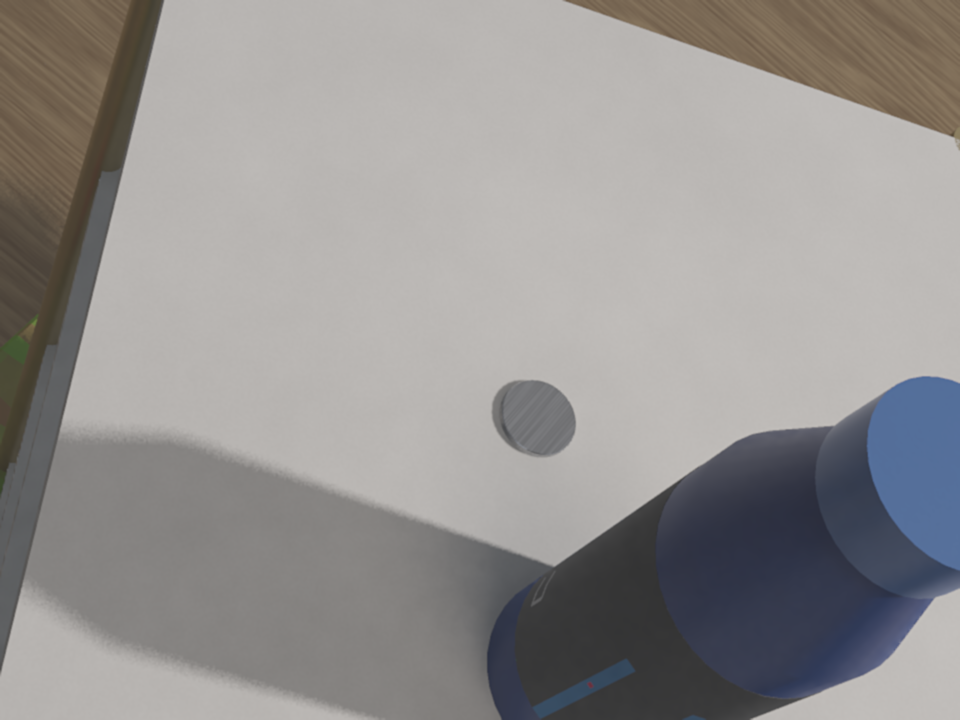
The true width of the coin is 2 cm.
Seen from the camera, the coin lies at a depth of 34 cm.
